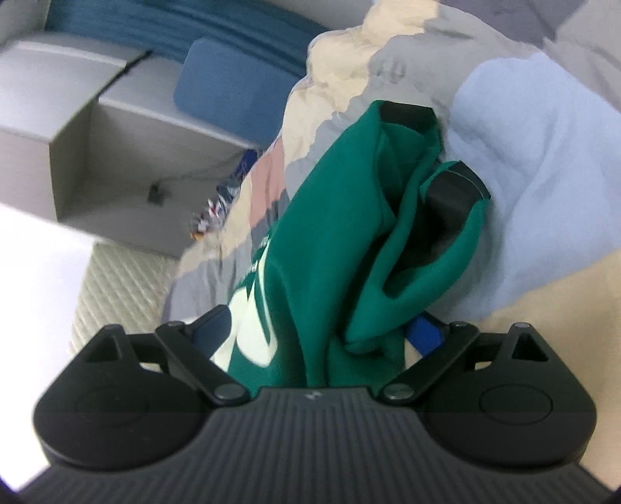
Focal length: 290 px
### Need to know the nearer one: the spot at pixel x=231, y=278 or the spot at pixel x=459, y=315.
the spot at pixel x=459, y=315

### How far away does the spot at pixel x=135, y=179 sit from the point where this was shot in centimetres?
around 132 centimeters

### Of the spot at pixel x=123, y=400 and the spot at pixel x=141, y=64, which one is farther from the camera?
the spot at pixel x=141, y=64

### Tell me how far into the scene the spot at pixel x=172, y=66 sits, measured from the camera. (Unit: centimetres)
around 144 centimeters

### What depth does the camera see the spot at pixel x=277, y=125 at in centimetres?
around 124 centimeters

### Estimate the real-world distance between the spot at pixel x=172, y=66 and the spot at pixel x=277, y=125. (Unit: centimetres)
around 98 centimeters

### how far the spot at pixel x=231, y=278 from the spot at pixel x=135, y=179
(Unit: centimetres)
around 110 centimeters

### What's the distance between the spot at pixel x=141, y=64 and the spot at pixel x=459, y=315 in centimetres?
around 195 centimeters

